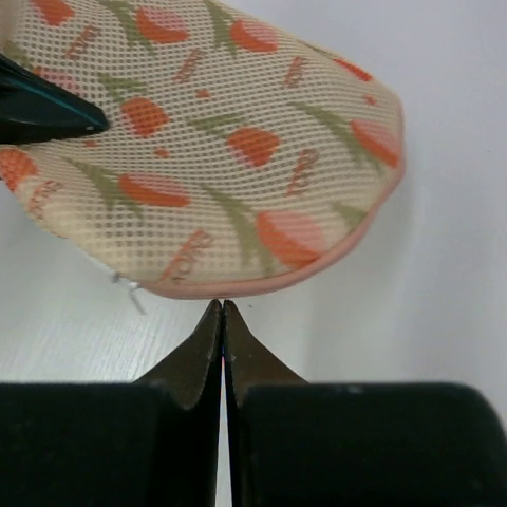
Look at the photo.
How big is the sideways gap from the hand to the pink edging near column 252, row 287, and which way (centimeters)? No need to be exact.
Roughly 1 cm to the right for the pink edging near column 252, row 287.

